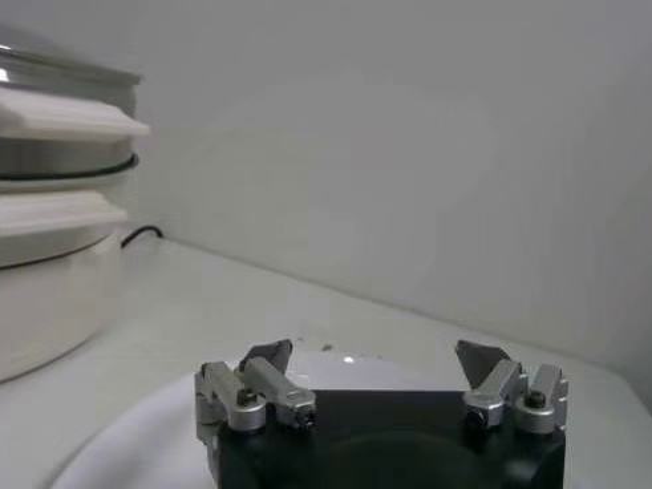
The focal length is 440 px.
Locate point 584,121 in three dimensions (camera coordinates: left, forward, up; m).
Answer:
(-0.286, 0.459, 0.136)

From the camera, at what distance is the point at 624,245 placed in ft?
1.554

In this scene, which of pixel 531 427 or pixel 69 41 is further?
pixel 69 41

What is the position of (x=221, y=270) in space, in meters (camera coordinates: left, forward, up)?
(0.138, 0.588, -0.034)

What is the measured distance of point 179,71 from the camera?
0.596 meters

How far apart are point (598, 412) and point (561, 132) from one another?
300 mm

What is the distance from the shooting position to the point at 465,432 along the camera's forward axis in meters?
0.143

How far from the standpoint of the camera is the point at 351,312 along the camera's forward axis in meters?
0.538

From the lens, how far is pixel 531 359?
0.499 metres

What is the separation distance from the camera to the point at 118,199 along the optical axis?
352 mm

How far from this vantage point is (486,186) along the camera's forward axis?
1.662 feet

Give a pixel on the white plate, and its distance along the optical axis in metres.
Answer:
[126, 444], 0.260 metres

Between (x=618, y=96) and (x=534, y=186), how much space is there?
0.410ft

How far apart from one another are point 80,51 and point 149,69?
112 mm

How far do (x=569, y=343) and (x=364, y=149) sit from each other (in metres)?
0.351

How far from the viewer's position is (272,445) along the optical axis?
134 mm

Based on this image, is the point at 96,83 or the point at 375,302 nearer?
the point at 96,83

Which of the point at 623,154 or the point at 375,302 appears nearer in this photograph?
the point at 623,154
